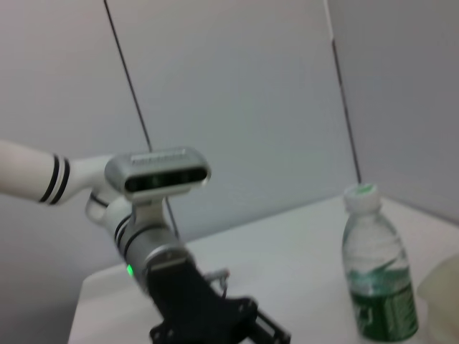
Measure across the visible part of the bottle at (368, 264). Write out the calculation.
Real size ≈ 5.8 cm
Endpoints: (344, 270), (407, 257)
Size in the image = √((407 - 344)² + (270 - 257)²) = 64 px
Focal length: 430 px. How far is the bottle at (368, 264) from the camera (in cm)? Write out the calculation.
Distance = focal length × real size / size in the image = 430 × 5.8 / 64 = 39.0 cm
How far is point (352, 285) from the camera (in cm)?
41.9
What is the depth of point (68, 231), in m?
0.829
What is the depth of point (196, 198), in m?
0.882
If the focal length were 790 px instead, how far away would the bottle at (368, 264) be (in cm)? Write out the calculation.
Distance = focal length × real size / size in the image = 790 × 5.8 / 64 = 71.6 cm
